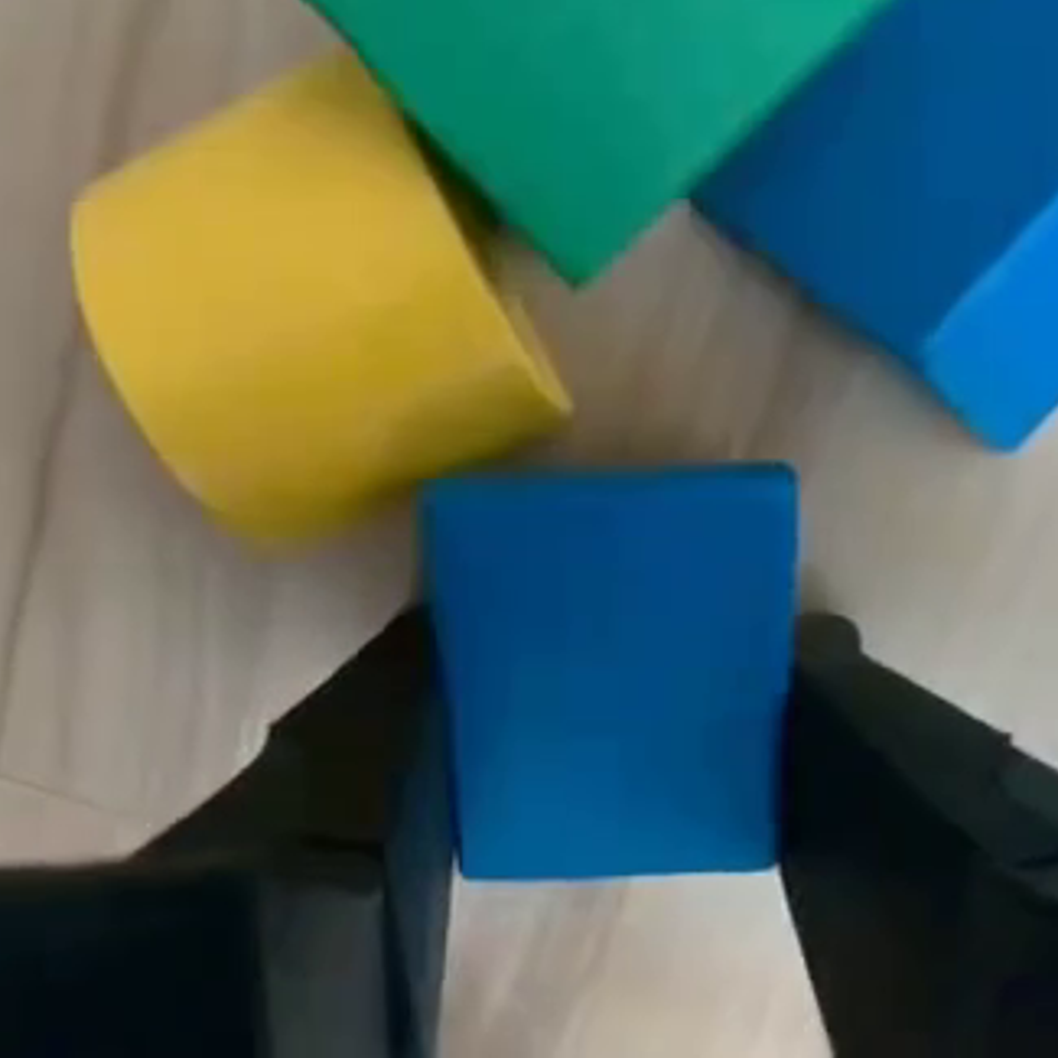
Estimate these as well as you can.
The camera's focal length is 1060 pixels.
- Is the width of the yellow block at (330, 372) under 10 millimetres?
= no
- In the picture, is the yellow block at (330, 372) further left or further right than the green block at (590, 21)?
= left
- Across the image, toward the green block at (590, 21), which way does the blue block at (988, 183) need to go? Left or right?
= left
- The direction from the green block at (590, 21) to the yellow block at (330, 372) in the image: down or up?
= down
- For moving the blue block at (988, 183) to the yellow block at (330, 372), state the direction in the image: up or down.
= down
